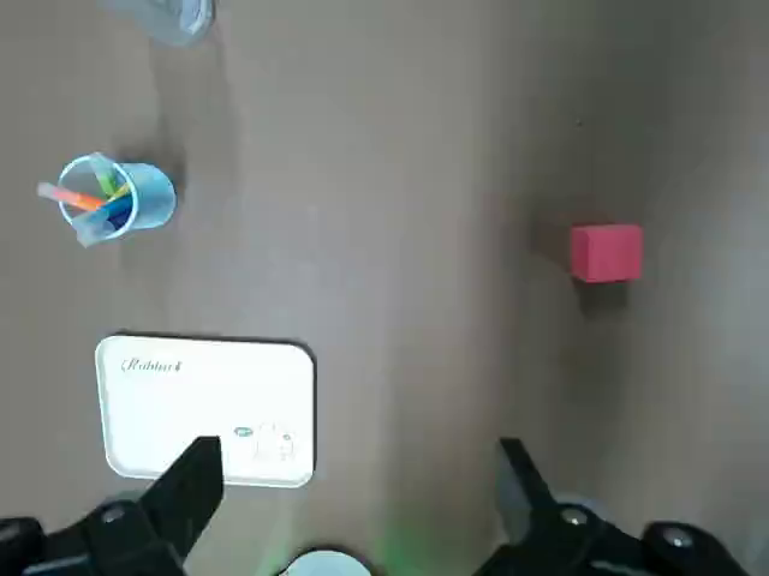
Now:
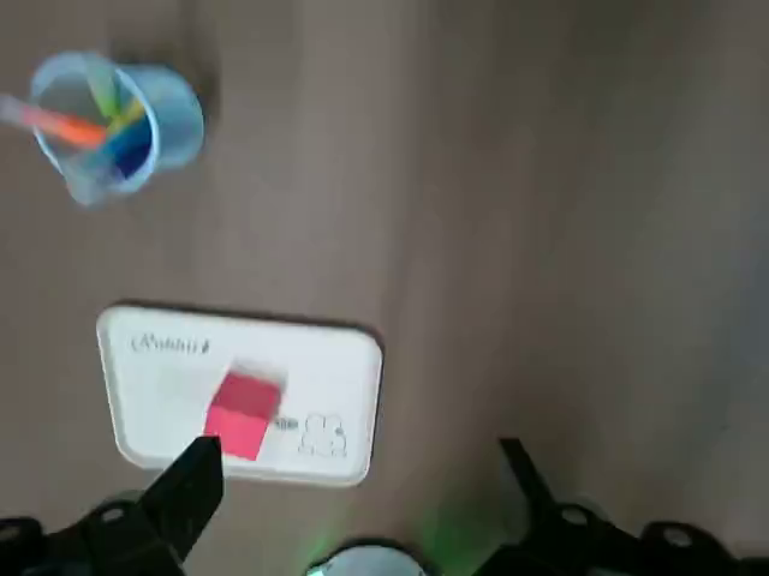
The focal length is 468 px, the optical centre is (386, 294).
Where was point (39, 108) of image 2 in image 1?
[64, 190]
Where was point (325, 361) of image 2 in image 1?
[270, 374]
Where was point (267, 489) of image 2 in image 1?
[230, 495]
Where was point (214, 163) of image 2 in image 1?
[183, 224]
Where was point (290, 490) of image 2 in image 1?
[250, 495]
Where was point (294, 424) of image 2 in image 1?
[250, 432]
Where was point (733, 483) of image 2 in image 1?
[630, 472]
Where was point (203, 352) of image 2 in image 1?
[176, 370]
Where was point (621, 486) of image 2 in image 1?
hidden
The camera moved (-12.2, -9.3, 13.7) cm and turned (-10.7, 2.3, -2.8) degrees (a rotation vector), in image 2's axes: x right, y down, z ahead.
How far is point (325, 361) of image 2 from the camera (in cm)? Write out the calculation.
Same point in image 1: (270, 374)
Lens distortion: small
Corrected for the turn = (270, 374) rotated by (10.7, -2.3, 2.8) degrees = (250, 280)
Disparity in y = 280 − 361 = -81 px
Pixels from centre = 280 − 294 = -14 px
Depth = (focal length × move down − pixels from centre × move ahead) / disparity = (468 × (-9.3) − (-14) × 13.7) / (-81) = (-4352.4 − (-191.8)) / (-81) = -4160.6 / (-81) = 51.4 cm
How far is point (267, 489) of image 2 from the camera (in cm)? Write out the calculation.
Same point in image 1: (230, 495)
Lens distortion: small
Corrected for the turn = (230, 495) rotated by (10.7, -2.3, 2.8) degrees = (211, 392)
Disparity in y = 392 − 489 = -97 px
Pixels from centre = 392 − 294 = 98 px
Depth = (focal length × move down − pixels from centre × move ahead) / disparity = (468 × (-9.3) − 98 × 13.7) / (-97) = (-4352.4 − 1342.6) / (-97) = -5695 / (-97) = 58.7 cm
